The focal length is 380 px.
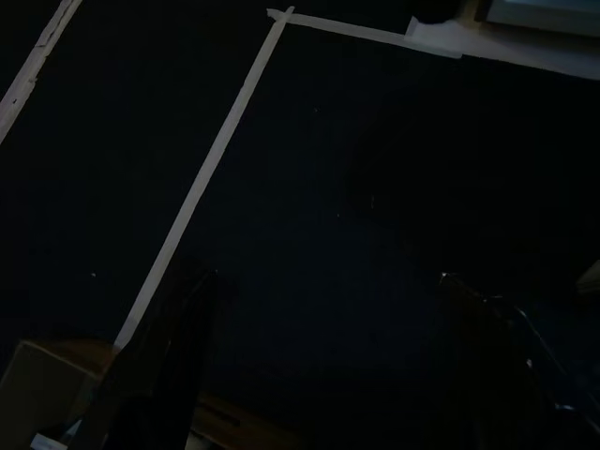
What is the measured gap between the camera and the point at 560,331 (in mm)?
596

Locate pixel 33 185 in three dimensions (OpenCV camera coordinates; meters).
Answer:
(-0.599, -0.087, 0.845)

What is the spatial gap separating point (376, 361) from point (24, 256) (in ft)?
2.413

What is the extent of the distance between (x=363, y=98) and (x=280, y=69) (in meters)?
0.196

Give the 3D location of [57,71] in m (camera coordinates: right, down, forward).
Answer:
(-0.602, -0.374, 0.933)

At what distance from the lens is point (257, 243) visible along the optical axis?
0.713 m

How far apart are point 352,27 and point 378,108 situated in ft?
0.700

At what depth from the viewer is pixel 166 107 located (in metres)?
0.845

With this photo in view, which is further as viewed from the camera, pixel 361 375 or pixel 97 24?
pixel 97 24

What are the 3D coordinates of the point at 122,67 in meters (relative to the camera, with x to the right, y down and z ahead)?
(-0.429, -0.373, 0.903)

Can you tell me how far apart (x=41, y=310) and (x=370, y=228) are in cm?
65.8

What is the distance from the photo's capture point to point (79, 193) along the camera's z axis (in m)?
0.816

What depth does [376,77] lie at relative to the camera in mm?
787

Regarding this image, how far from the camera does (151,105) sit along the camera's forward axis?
0.854 metres

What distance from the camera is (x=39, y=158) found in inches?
34.00

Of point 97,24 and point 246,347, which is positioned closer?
point 246,347

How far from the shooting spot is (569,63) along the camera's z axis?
72.7cm

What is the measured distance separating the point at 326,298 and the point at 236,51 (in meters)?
0.588

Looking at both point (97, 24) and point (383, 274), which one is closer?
point (383, 274)

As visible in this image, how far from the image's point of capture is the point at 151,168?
80.4 centimetres

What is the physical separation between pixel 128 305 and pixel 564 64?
949 mm
